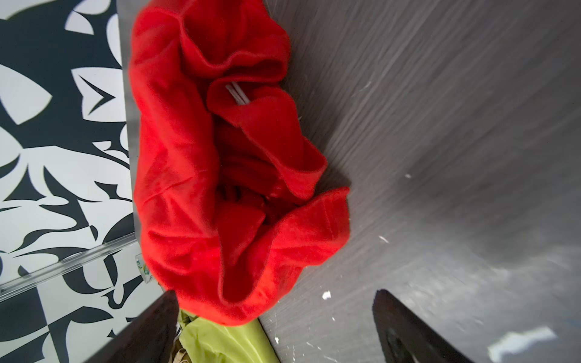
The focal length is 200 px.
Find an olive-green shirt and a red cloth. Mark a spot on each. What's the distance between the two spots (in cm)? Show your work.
Olive-green shirt: at (220, 342), depth ≈ 31.9 cm
Red cloth: at (201, 175), depth ≈ 11.9 cm
Difference in the image plane ≈ 24.3 cm
Depth difference = 31.9 - 11.9 = 20.0 cm
Distance = √(difference in the image plane² + depth difference²) = √(24.3² + 20.0²) = 31.5 cm
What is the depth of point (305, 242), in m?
0.133
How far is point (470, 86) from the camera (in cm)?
8.8
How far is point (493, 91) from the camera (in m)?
0.084
